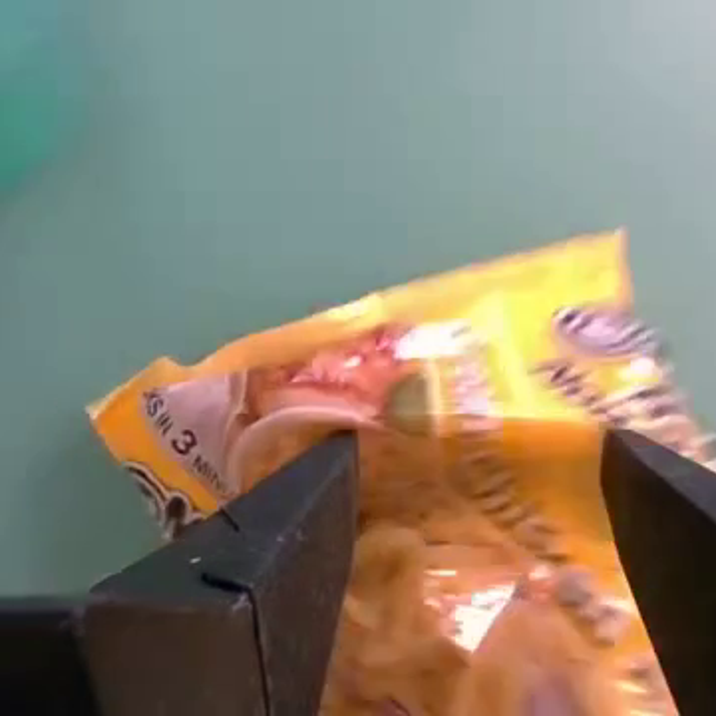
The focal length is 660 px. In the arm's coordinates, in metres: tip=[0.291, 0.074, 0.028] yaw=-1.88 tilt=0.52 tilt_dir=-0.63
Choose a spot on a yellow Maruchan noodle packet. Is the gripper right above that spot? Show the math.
Yellow Maruchan noodle packet: at (440, 448)
Where the gripper would land: (499, 472)
Offset right in the picture ≈ -0.010 m
Offset up in the picture ≈ 0.003 m
Picture right, in the arm's axes = (cos(yaw), sin(yaw)) = (cos(-1.88), sin(-1.88)) = (-0.304, -0.953)
Picture up, in the arm's axes = (-sin(yaw), cos(yaw)) = (0.953, -0.304)
Move = offset right × picture right + offset up × picture up = -0.010 × (-0.304, -0.953) + 0.003 × (0.953, -0.304) = (0.006, 0.009) m
Target = tip + move = (0.291, 0.074) + (0.006, 0.009) = (0.297, 0.083) m
Length of the move = √(0.006² + 0.009²) = 0.011 m
Lined up (within 0.02 m)? 0.011 < 0.02, so yes
